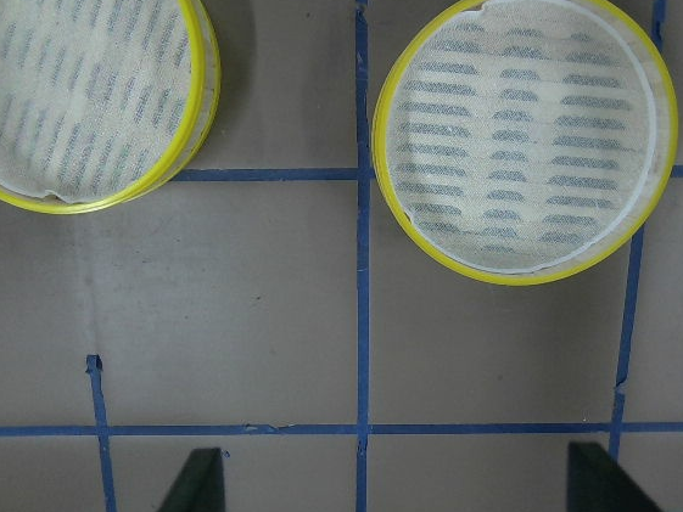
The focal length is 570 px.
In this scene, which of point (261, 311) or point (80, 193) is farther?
point (261, 311)

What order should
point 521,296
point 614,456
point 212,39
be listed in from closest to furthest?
point 212,39, point 521,296, point 614,456

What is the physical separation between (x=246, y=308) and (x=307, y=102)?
0.19 metres

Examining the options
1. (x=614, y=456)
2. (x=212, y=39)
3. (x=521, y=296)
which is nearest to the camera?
(x=212, y=39)

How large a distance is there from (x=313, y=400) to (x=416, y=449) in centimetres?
10.9

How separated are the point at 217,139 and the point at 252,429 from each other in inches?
10.55

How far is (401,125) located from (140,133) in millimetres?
204

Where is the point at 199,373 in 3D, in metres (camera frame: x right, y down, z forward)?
(-0.130, 0.108, 0.521)

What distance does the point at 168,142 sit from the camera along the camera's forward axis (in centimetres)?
44.5

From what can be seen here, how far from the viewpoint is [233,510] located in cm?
55.1

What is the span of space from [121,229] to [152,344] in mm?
108

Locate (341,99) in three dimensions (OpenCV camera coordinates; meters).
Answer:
(0.000, -0.129, 0.465)

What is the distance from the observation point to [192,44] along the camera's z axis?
1.308 ft

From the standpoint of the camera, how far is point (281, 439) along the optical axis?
0.53 m

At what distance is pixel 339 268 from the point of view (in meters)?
0.50

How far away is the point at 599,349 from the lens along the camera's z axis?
0.51 meters

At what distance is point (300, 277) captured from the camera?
1.638 feet

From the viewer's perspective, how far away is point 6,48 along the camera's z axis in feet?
1.43

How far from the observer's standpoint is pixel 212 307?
50.7 centimetres

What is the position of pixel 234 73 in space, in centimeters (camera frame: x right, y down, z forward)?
(-8.7, -14.9, 46.2)

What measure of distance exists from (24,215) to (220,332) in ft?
0.64

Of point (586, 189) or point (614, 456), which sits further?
point (614, 456)

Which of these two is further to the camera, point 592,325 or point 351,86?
point 592,325
